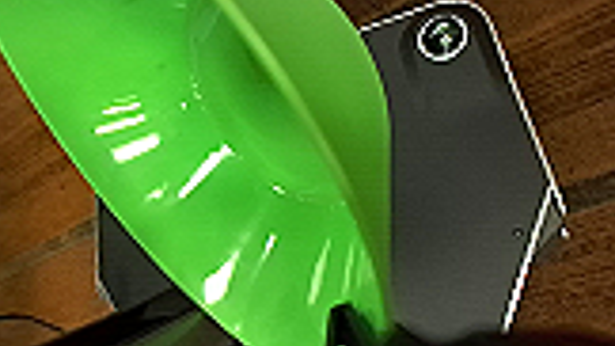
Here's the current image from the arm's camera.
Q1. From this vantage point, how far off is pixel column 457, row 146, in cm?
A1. 39.1 cm.

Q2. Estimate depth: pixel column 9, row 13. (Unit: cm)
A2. 14.8 cm.

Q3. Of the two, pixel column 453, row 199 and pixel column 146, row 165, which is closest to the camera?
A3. Pixel column 146, row 165.

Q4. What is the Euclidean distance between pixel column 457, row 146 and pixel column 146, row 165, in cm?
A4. 32.8 cm.

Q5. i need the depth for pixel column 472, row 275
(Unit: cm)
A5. 36.6 cm.

